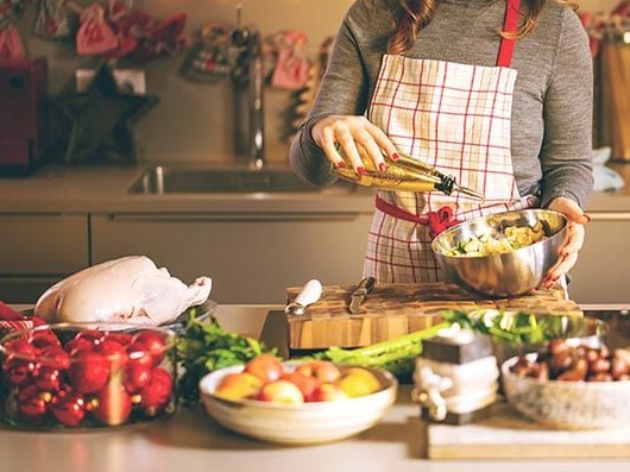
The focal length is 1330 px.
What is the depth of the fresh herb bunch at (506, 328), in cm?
174.0
